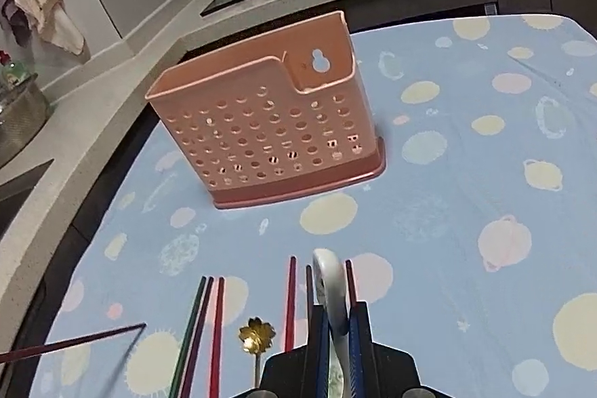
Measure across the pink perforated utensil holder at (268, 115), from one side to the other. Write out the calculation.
True span ≈ 15.9 cm
Edges: (240, 41), (288, 198)
Span in the image = √((288 − 240)² + (198 − 41)²) = 164 px
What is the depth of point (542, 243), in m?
0.287
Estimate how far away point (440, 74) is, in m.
0.485
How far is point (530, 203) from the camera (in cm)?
31.5
